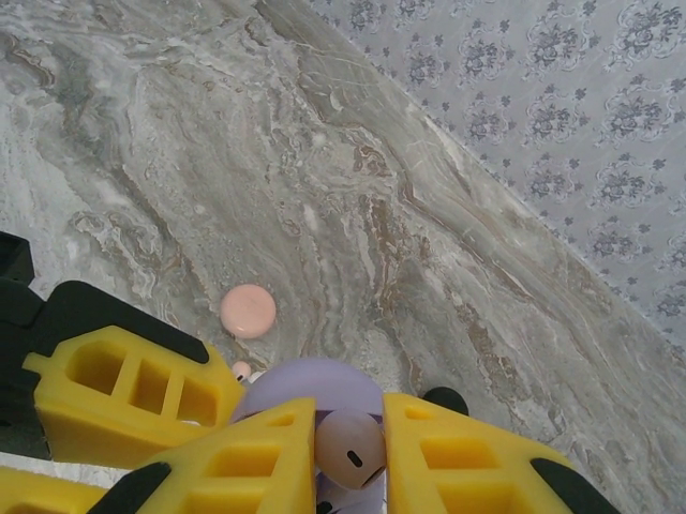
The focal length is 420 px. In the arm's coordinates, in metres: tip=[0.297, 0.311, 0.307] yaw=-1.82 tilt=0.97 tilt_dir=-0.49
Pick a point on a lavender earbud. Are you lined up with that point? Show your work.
Lavender earbud: at (348, 450)
Where the gripper would land if it went straight down: (349, 415)
Offset right in the image ~ -0.002 m
Offset up in the image ~ -0.007 m
Image right, in the arm's axes = (cos(yaw), sin(yaw)) = (cos(-1.82), sin(-1.82)) = (-0.247, -0.969)
Image up, in the arm's axes = (-sin(yaw), cos(yaw)) = (0.969, -0.247)
Move = offset right * image right + offset up * image up = -0.002 * (-0.247, -0.969) + (-0.007) * (0.969, -0.247) = (-0.006, 0.004) m
Goal = tip + move = (0.297, 0.311) + (-0.006, 0.004) = (0.291, 0.315) m
Distance to move = sqrt((-0.006)**2 + 0.004**2) = 0.007 m
Lined up (within 0.02 m)? 0.007 < 0.02, so yes
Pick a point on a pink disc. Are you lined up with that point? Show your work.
Pink disc: at (248, 311)
Where the gripper would land if it went straight down: (349, 415)
Offset right in the image ~ -0.002 m
Offset up in the image ~ 0.122 m
Image right, in the arm's axes = (cos(yaw), sin(yaw)) = (cos(-1.82), sin(-1.82)) = (-0.247, -0.969)
Image up, in the arm's axes = (-sin(yaw), cos(yaw)) = (0.969, -0.247)
Move = offset right * image right + offset up * image up = -0.002 * (-0.247, -0.969) + 0.122 * (0.969, -0.247) = (0.119, -0.028) m
Goal = tip + move = (0.297, 0.311) + (0.119, -0.028) = (0.416, 0.283) m
Distance to move = sqrt(0.119**2 + (-0.028)**2) = 0.122 m
Lined up (within 0.02 m)? 0.122 >= 0.02, so no
